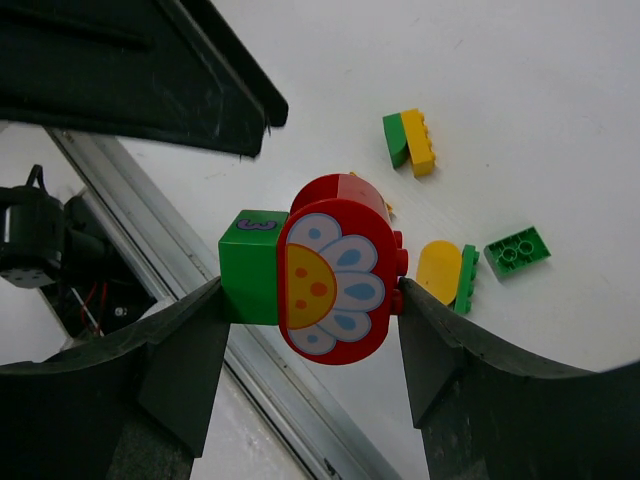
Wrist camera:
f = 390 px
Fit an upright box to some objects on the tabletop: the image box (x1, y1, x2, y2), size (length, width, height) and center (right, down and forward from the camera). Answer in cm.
1. yellow toy block: [401, 109, 436, 177], [6.8, 2.4, 3.2], [10.5, -10.1, 41.5] cm

